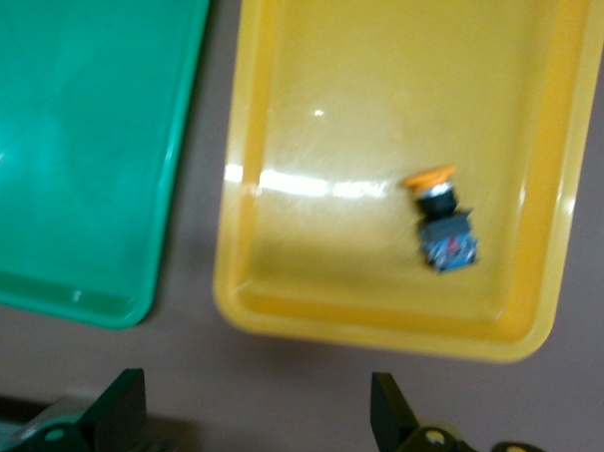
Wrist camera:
Operator: Starting at the middle of the photo, does the path to the shallow green plastic tray at (79, 84) head away from or towards the left border?
Robot: Towards
Operator: After spinning the image half a turn, is the shallow green plastic tray at (79, 84) on the right-hand side?
Robot: Yes
